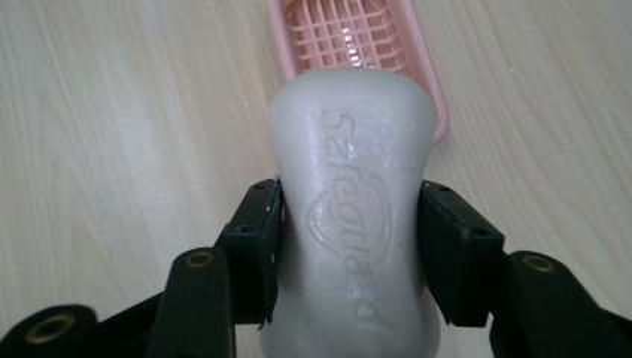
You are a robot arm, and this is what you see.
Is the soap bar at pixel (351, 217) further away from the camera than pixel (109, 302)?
Nope.
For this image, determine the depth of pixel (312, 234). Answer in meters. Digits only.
0.073
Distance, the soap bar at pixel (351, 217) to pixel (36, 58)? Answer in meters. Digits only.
0.240
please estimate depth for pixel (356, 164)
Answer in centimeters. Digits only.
7.3
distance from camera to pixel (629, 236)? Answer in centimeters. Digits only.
21.5
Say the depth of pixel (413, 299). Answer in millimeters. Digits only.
72
